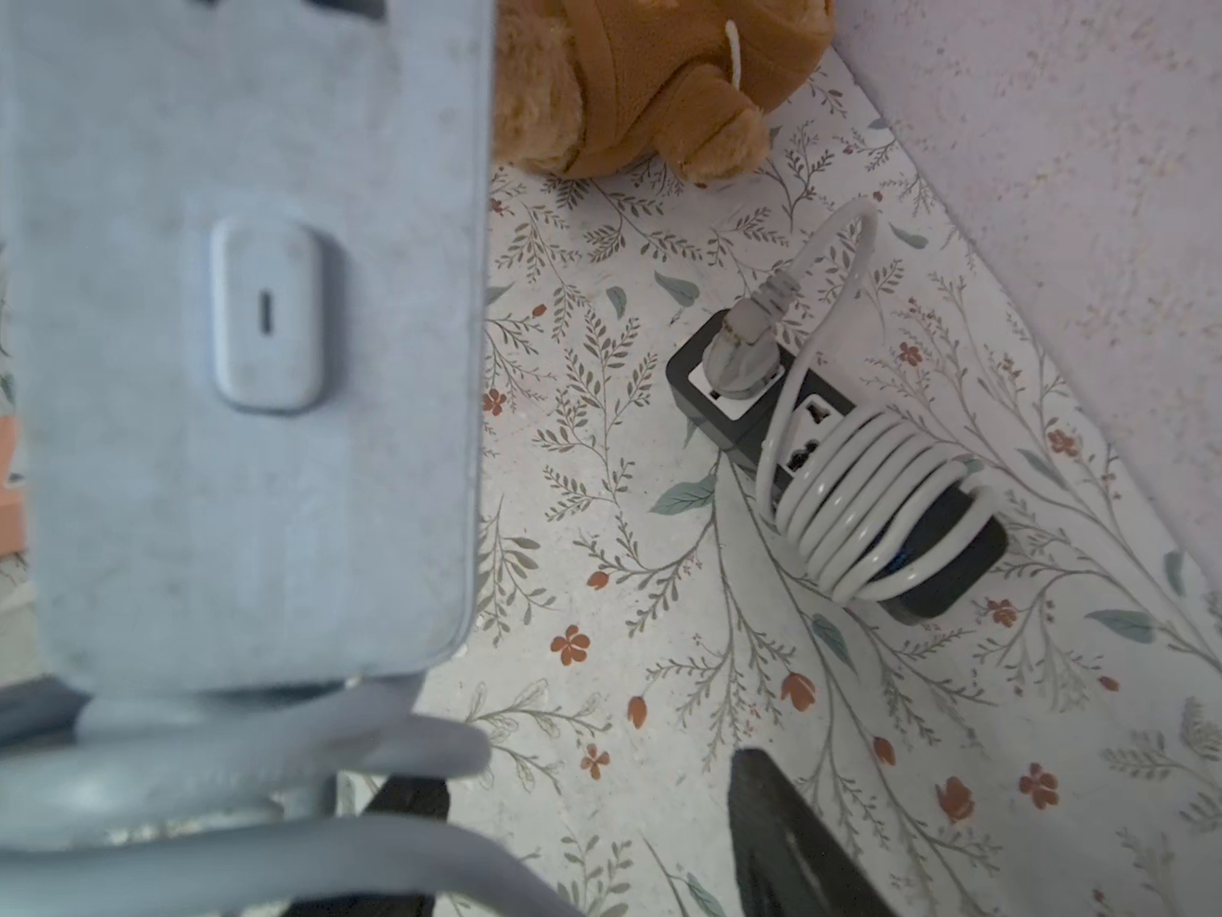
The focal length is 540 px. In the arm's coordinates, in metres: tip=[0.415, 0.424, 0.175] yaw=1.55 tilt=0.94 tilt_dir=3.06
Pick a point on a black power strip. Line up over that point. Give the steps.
Black power strip: at (735, 435)
Where the gripper would land: (559, 774)
Error right in the picture ≈ 0.078 m
Error up in the picture ≈ 0.135 m
Picture right, in the arm's axes = (cos(yaw), sin(yaw)) = (cos(1.55), sin(1.55)) = (0.021, 1.000)
Picture up, in the arm's axes = (-sin(yaw), cos(yaw)) = (-1.000, 0.021)
Move = error right × picture right + error up × picture up = 0.078 × (0.021, 1.000) + 0.135 × (-1.000, 0.021) = (-0.133, 0.081) m
Goal = tip + move = (0.415, 0.424) + (-0.133, 0.081) = (0.282, 0.505) m
Length of the move = √((-0.133)² + 0.081²) = 0.156 m
Lined up before the move (within 0.02 m)? 0.156 ≥ 0.02, so no
